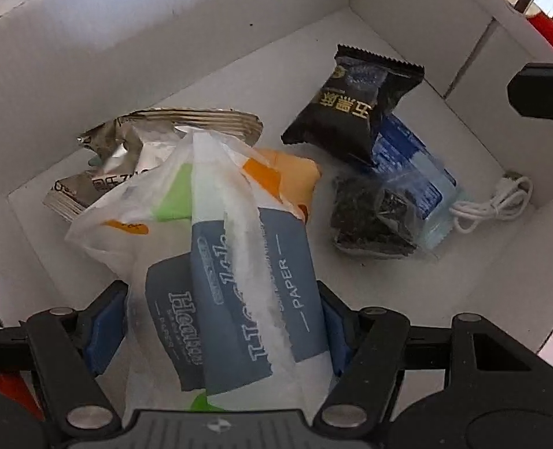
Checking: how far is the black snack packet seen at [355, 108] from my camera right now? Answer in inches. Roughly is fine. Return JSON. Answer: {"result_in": 8}
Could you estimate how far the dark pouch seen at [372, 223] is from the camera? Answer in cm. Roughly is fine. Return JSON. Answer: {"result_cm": 20}
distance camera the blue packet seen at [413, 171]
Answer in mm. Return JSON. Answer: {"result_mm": 232}
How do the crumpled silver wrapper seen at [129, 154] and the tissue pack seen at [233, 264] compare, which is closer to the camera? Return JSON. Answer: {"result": "tissue pack"}
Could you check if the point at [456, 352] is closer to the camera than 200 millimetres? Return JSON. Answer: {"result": true}
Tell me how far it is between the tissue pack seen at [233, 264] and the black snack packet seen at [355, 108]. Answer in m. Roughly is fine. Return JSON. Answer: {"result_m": 0.13}
